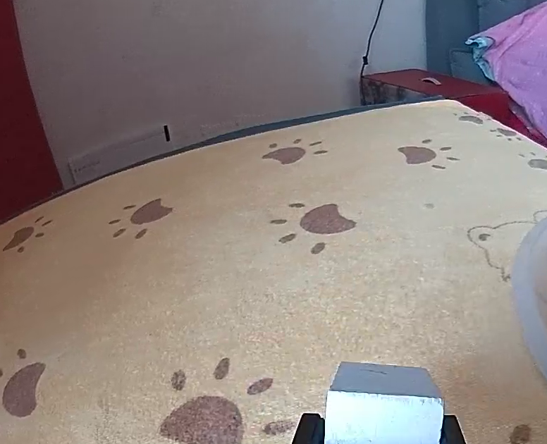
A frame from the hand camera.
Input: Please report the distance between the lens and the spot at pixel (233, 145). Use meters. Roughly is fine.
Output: 0.49
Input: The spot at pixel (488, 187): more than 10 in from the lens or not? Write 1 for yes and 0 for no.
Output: 1
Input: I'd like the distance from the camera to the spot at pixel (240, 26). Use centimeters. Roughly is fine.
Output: 150
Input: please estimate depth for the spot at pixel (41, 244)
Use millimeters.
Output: 390
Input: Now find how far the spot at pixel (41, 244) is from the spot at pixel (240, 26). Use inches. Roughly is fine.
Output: 53
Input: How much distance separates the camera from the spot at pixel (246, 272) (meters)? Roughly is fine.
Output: 0.29
